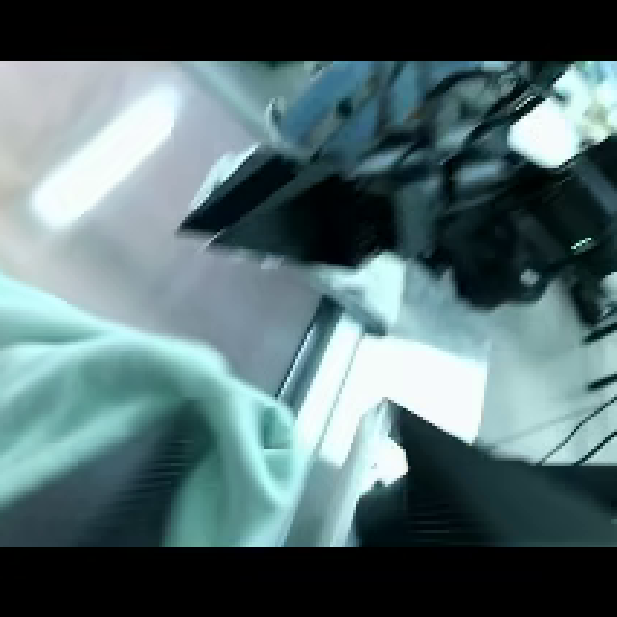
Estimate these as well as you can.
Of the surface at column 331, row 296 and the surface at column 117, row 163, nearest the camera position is the surface at column 117, row 163.
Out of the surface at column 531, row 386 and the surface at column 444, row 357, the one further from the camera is the surface at column 531, row 386.
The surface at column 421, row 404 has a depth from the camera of 95.2cm.
